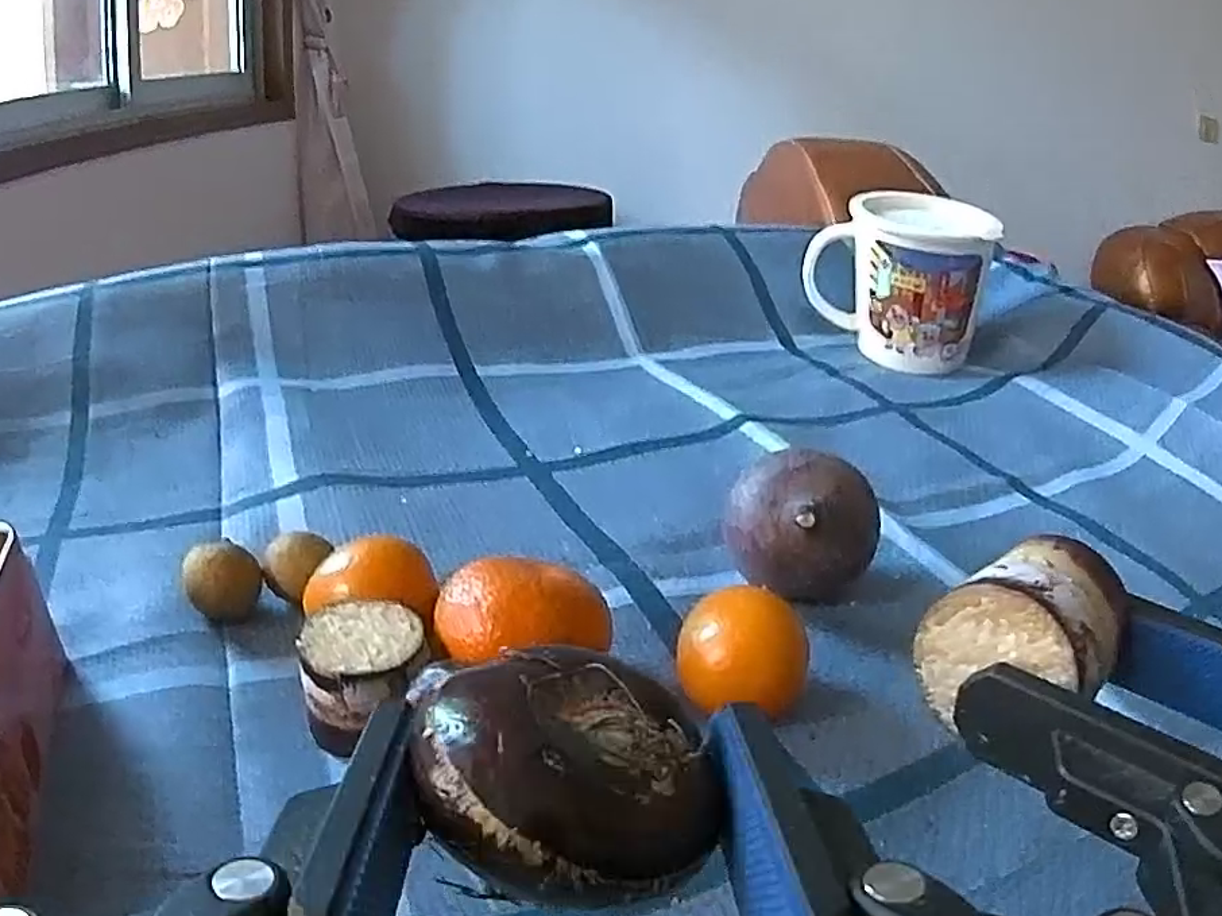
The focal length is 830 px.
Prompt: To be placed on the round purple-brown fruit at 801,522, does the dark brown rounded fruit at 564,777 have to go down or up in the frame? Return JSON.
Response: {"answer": "up"}

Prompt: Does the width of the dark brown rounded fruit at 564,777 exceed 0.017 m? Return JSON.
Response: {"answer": true}

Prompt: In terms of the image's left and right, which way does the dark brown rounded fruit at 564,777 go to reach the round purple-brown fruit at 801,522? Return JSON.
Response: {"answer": "right"}

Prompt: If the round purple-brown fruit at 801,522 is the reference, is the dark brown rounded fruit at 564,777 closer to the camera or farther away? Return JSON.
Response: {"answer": "closer"}

